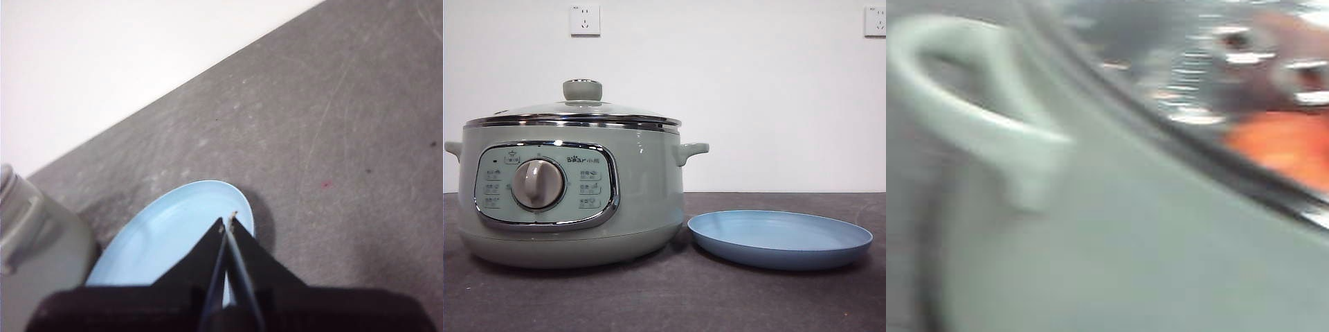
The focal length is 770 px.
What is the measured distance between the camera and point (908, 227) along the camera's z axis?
338mm

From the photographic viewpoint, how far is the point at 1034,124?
19.5 centimetres

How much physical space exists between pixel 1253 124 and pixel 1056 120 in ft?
0.42

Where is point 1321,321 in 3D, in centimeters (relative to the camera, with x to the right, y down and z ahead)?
(4.8, 3.5, 17.0)

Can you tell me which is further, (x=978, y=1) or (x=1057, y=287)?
(x=978, y=1)

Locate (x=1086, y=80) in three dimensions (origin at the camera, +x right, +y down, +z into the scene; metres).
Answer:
(-0.005, -0.021, 0.189)

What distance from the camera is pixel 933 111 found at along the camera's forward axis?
0.619ft

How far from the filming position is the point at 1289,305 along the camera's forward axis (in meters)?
0.17

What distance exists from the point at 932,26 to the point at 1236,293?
0.402 feet

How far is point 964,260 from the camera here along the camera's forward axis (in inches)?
9.38

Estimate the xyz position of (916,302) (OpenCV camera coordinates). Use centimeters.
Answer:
(-7.5, 5.4, 29.8)

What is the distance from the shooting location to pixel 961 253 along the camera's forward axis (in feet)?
0.79

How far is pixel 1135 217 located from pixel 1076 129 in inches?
1.04

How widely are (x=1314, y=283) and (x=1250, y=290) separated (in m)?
0.01

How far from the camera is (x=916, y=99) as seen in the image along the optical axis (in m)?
0.19

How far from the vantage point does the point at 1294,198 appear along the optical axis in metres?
0.17

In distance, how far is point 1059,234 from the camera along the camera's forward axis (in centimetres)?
19.9

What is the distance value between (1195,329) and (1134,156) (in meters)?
0.04

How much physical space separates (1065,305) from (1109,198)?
0.04 meters
